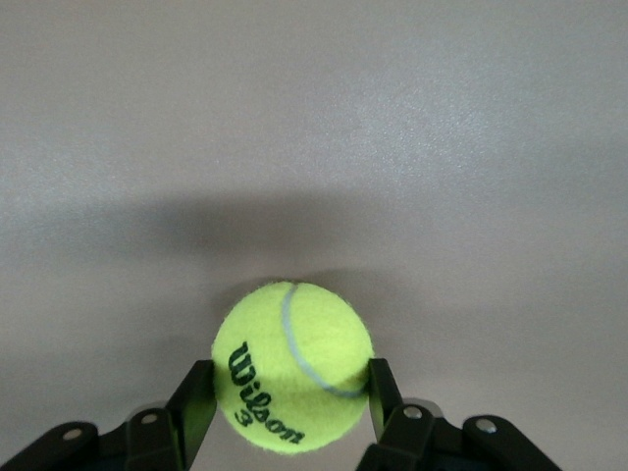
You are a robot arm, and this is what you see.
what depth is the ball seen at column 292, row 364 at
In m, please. 0.131 meters
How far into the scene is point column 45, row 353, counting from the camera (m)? 0.190 meters
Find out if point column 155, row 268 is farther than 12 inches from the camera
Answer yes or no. No
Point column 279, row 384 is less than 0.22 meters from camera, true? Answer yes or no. Yes
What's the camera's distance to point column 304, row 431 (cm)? 13.2 centimeters
